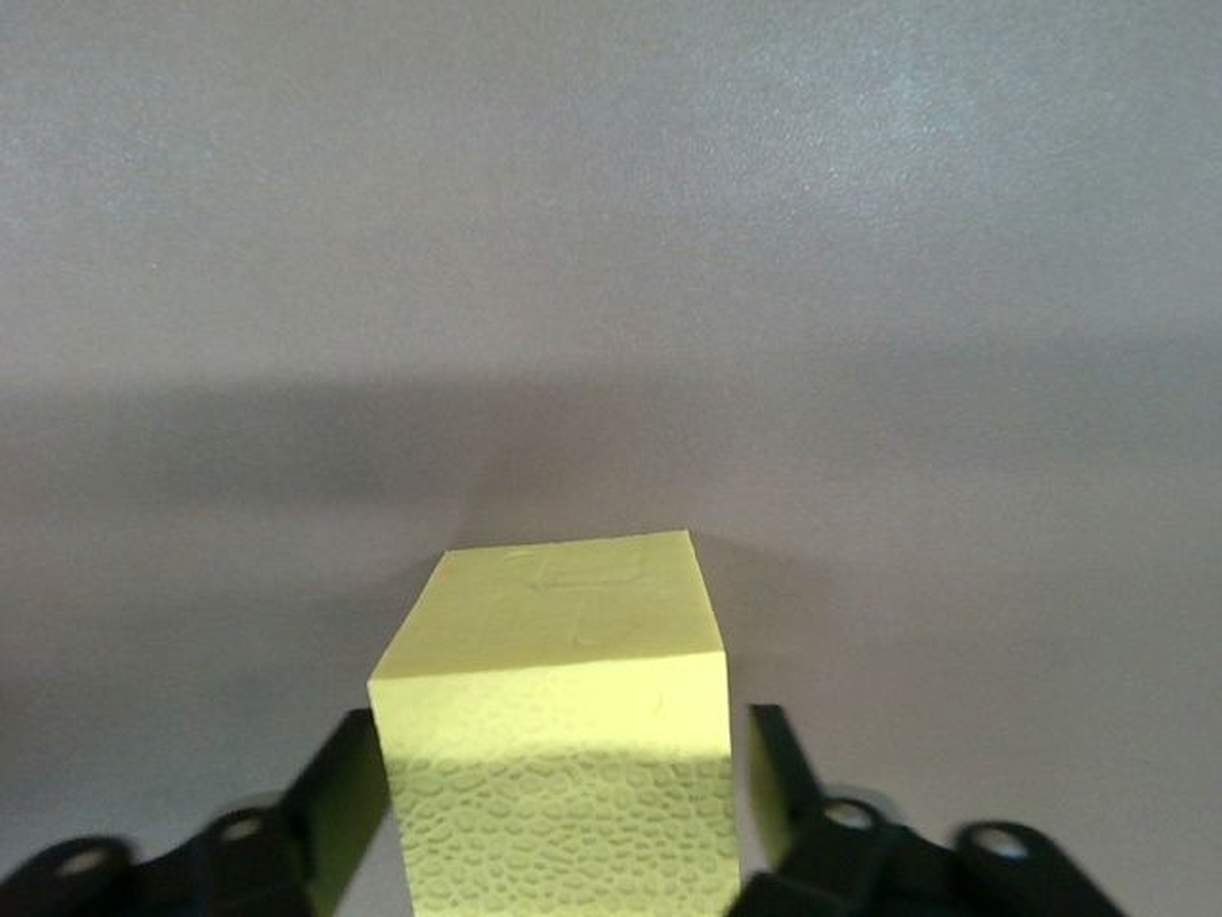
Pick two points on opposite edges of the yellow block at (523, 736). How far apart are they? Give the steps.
Physical size ≈ 5.8 cm
Endpoints: (383, 748), (728, 721)
Size in pixels = √((728 − 383)² + (748 − 721)²) = 346 px
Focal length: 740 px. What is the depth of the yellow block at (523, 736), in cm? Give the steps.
Depth = focal length × physical size ÷ size in pixels = 740 × 5.8 ÷ 346 = 12.4 cm
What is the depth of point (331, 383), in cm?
17.0
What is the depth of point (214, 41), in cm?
15.3
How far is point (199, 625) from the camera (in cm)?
18.4
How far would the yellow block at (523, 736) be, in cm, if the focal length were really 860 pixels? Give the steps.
Depth = focal length × physical size ÷ size in pixels = 860 × 5.8 ÷ 346 = 14.4 cm
